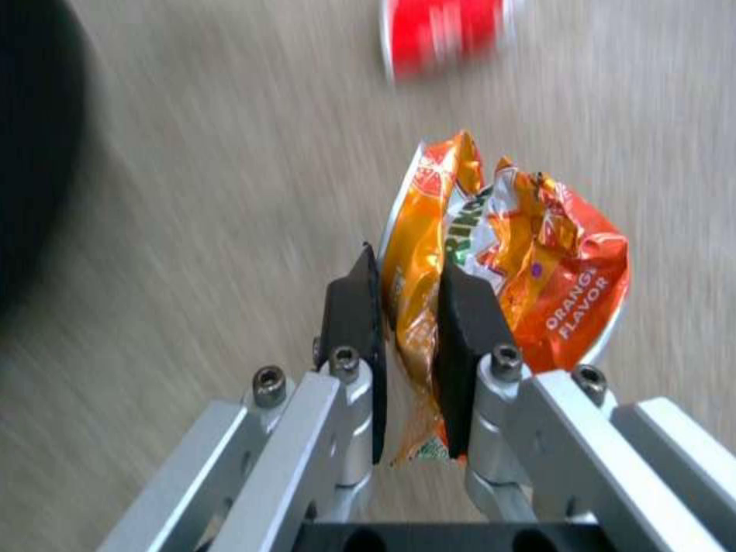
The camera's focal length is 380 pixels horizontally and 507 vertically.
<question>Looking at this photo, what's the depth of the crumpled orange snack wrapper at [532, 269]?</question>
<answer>12.1 cm</answer>
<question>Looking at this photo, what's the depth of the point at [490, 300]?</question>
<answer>10.2 cm</answer>
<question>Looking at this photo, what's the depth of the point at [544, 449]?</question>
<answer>7.1 cm</answer>
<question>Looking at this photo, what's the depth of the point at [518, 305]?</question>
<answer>12.1 cm</answer>
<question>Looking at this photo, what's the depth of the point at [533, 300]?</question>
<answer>12.0 cm</answer>
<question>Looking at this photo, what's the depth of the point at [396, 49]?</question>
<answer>27.3 cm</answer>
